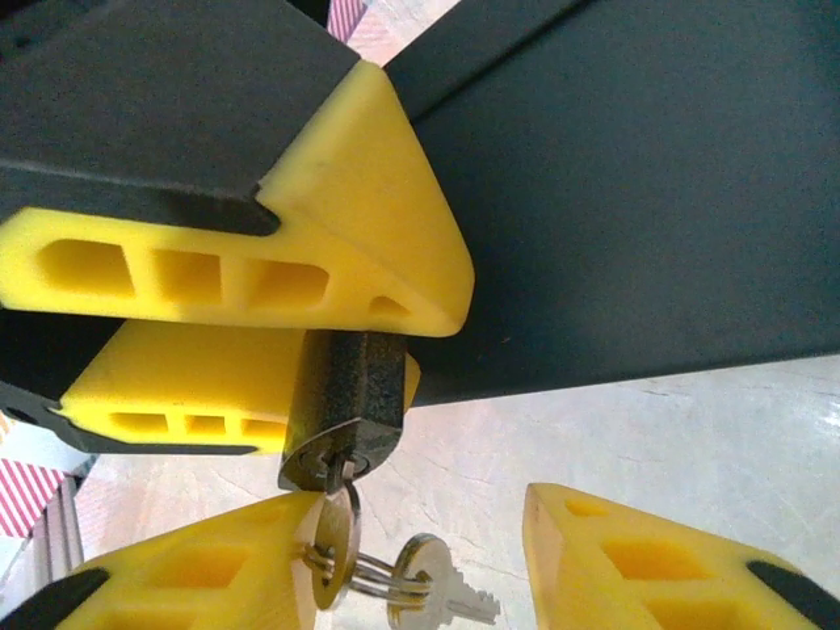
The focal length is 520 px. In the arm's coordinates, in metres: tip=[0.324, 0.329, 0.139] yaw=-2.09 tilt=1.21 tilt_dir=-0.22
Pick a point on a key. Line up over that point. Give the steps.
Key: at (334, 530)
Spot straight below the gripper: (422, 511)
Offset right in the picture ≈ -0.007 m
Offset up in the picture ≈ -0.005 m
Picture right, in the arm's axes = (cos(yaw), sin(yaw)) = (cos(-2.09), sin(-2.09)) = (-0.496, -0.868)
Picture up, in the arm's axes = (-sin(yaw), cos(yaw)) = (0.868, -0.496)
Move = offset right * picture right + offset up * picture up = -0.007 * (-0.496, -0.868) + (-0.005) * (0.868, -0.496) = (-0.001, 0.009) m
Goal = tip + move = (0.324, 0.329) + (-0.001, 0.009) = (0.323, 0.338) m
Length of the move = sqrt((-0.001)^2 + 0.009^2) = 0.009 m
Lined up before the move (within 0.02 m)? 0.009 < 0.02, so yes
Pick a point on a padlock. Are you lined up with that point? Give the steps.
Padlock: at (344, 400)
Spot straight below the gripper: (422, 511)
Offset right in the picture ≈ 0.008 m, after correcting for the viewing angle (in raw pixels, the point is left of the landing spot)
Offset up in the picture ≈ 0.008 m
Picture right, in the arm's axes = (cos(yaw), sin(yaw)) = (cos(-2.09), sin(-2.09)) = (-0.496, -0.868)
Picture up, in the arm's axes = (-sin(yaw), cos(yaw)) = (0.868, -0.496)
Move = offset right * picture right + offset up * picture up = 0.008 * (-0.496, -0.868) + 0.008 * (0.868, -0.496) = (0.003, -0.011) m
Goal = tip + move = (0.324, 0.329) + (0.003, -0.011) = (0.327, 0.318) m
Length of the move = sqrt(0.003^2 + (-0.011)^2) = 0.011 m
Lined up (within 0.02 m)? 0.011 < 0.02, so yes
